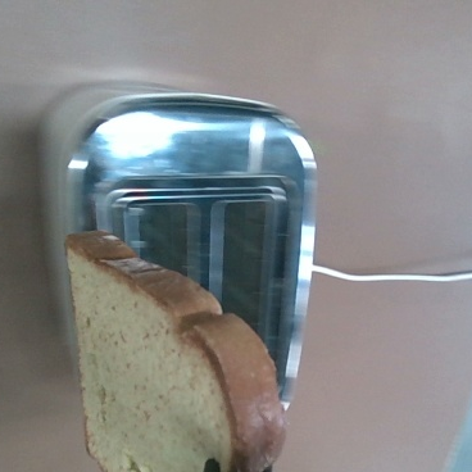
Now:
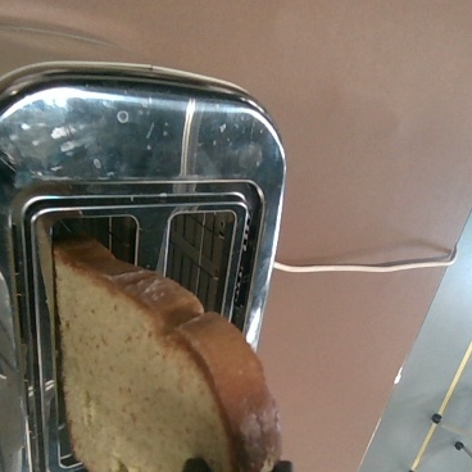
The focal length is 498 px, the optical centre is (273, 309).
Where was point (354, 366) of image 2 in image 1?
[424, 376]
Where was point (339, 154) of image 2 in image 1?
[389, 171]
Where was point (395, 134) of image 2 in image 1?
[444, 149]
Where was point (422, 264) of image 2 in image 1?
out of view
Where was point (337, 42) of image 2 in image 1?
[378, 73]
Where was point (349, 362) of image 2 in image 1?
[418, 372]
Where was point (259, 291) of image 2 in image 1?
[297, 270]
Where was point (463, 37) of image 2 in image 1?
out of view
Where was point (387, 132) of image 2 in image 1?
[436, 148]
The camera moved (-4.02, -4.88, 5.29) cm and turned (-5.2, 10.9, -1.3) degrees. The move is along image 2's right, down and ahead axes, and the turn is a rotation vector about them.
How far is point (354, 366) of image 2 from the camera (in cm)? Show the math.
In image 1: (424, 376)
Lens distortion: small
With the camera's turn undone = (424, 376) rotated by (5.2, -10.9, 1.3) degrees = (323, 331)
Disparity in y = 331 - 366 = -35 px
Pixels from centre = 331 - 309 = 22 px
Depth = (focal length × move down - pixels from centre × move ahead) / disparity = (498 × (-4.88) - 22 × 5.29) / (-35) = (-2430.24 - 116.38) / (-35) = -2546.62 / (-35) = 72.8 cm
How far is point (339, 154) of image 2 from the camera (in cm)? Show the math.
In image 1: (389, 171)
Lens distortion: small
With the camera's turn undone = (389, 171) rotated by (5.2, -10.9, 1.3) degrees = (298, 127)
Disparity in x = 298 - 339 = -41 px
Pixels from centre = 298 - 273 = 25 px
Depth = (focal length × move right - pixels from centre × move ahead) / disparity = (498 × (-4.02) - 25 × 5.29) / (-41) = (-2001.96 - 132.25) / (-41) = -2134.21 / (-41) = 52.1 cm
